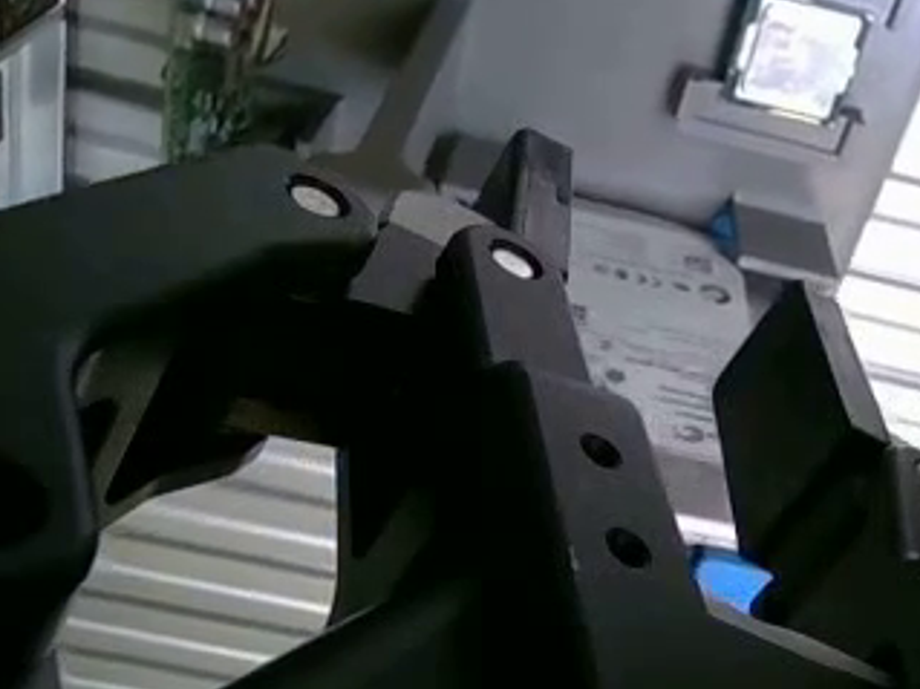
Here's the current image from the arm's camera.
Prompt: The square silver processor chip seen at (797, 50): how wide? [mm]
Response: 37 mm

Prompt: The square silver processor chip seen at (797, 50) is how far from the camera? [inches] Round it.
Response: 13 in

